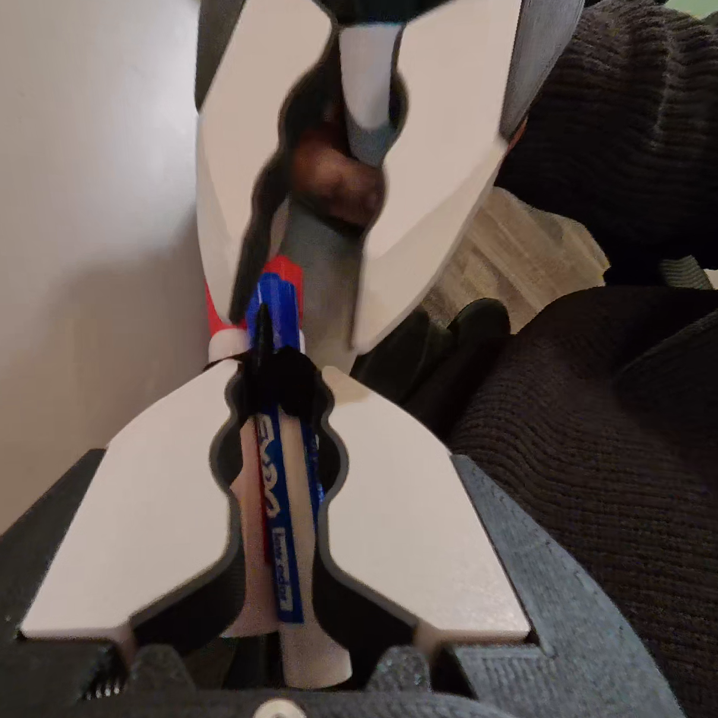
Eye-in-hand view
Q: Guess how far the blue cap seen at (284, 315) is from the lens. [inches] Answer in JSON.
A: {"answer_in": 5.9}
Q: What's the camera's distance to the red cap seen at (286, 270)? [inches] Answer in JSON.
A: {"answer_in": 6.4}
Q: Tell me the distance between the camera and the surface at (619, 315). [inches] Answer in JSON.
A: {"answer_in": 11.9}
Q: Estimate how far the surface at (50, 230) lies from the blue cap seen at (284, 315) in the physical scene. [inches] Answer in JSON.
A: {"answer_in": 3.1}
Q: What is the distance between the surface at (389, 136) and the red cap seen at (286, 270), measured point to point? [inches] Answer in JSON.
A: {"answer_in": 2.3}
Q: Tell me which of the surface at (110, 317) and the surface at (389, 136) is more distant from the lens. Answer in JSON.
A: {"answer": "surface at (389, 136)"}
